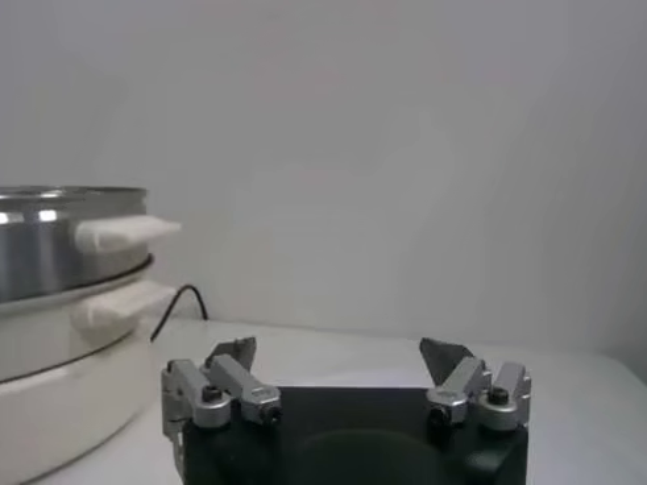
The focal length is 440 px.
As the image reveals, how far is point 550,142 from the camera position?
1.623ft

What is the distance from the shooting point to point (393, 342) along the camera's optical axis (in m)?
0.57

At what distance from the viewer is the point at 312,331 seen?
0.59 meters

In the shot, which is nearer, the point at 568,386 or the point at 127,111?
the point at 568,386

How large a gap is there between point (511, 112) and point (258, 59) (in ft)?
1.01

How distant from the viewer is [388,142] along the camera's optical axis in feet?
1.76

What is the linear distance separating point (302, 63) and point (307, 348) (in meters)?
0.35

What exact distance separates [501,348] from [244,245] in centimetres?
35.7

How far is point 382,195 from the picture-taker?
0.55 metres

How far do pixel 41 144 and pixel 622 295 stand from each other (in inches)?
31.22

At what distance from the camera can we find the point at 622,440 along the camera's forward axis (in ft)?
1.20

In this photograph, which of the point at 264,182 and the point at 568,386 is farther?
the point at 264,182

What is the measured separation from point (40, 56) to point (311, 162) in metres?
0.41

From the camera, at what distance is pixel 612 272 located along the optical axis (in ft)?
1.65

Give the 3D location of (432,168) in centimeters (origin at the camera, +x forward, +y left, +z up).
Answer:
(52.9, -13.2, 9.0)

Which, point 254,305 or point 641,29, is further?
point 254,305

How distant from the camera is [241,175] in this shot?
578 mm

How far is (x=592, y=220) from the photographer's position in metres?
0.50

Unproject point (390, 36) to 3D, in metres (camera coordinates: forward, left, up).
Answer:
(0.510, -0.078, 0.241)

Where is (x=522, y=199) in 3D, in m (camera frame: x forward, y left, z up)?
(0.512, -0.233, 0.050)

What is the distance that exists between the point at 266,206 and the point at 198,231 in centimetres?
10.8
